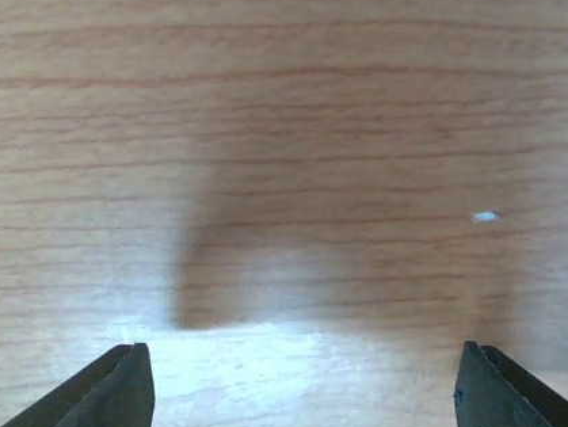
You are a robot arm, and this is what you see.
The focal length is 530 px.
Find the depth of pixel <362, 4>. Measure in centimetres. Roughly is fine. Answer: 8 cm
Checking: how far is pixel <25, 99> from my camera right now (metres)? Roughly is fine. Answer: 0.10 m
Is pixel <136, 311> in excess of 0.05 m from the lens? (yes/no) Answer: yes
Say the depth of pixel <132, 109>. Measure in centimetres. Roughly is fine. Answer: 9 cm
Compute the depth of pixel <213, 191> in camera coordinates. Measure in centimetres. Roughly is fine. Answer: 10 cm
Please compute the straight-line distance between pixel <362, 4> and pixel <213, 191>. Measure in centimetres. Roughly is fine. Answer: 4 cm
